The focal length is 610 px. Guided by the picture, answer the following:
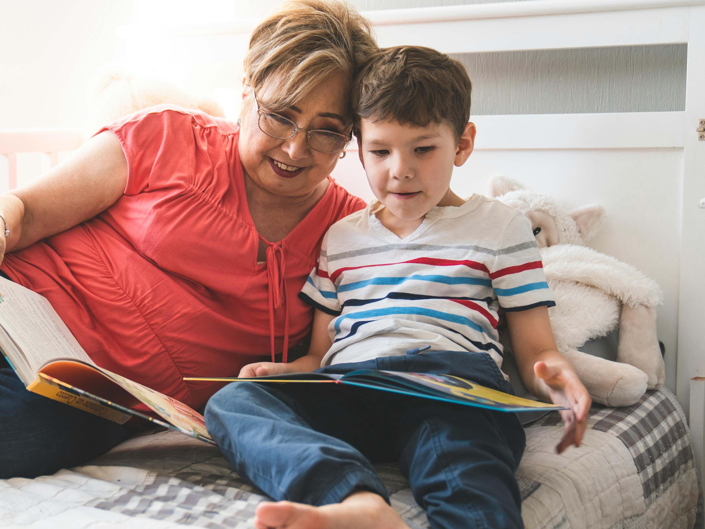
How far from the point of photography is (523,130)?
140cm

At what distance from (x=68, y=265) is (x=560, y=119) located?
105 cm

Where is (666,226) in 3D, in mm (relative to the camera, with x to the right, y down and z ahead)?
(669, -82, 1310)

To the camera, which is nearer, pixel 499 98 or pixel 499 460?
pixel 499 460

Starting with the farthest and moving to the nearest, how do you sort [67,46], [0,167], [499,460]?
[67,46] > [0,167] > [499,460]

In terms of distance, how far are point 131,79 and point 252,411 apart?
1.08 metres

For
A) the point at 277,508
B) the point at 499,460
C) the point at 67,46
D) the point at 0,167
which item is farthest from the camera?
the point at 67,46

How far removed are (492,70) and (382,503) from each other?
1183 mm

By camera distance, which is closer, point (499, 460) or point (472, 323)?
point (499, 460)

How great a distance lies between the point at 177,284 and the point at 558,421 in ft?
2.22

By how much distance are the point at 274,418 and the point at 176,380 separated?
377 millimetres

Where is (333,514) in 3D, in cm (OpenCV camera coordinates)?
(-2, 23, 56)

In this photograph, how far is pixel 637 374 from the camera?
3.47ft

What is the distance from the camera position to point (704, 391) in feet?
4.14

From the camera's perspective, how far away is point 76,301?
39.1 inches

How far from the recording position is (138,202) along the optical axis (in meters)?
1.06

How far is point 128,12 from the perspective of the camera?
199 cm

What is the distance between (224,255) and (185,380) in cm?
22

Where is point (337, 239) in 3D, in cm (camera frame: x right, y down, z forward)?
(-3, -5, 111)

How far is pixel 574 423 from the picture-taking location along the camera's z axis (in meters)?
0.66

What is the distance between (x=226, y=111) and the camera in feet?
5.45

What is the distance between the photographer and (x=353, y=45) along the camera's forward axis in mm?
1094

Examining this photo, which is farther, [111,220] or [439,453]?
[111,220]
